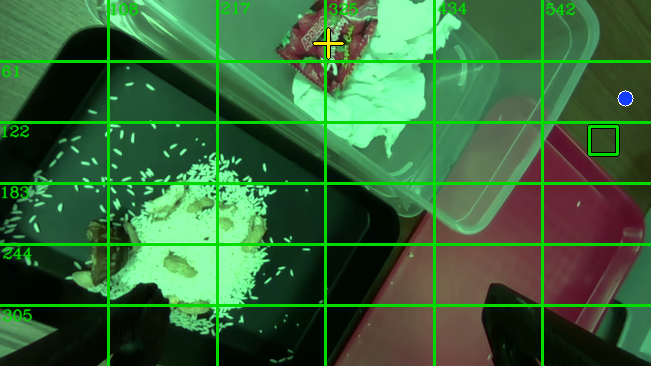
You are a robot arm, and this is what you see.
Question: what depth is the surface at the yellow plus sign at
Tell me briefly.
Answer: Its depth is about 252mm.

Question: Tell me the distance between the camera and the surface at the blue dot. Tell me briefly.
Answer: Looks like 401mm.

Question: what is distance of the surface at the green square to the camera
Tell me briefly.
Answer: Roughly 398mm from the viewpoint.

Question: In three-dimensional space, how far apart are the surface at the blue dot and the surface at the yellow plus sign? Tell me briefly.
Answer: About 395mm.

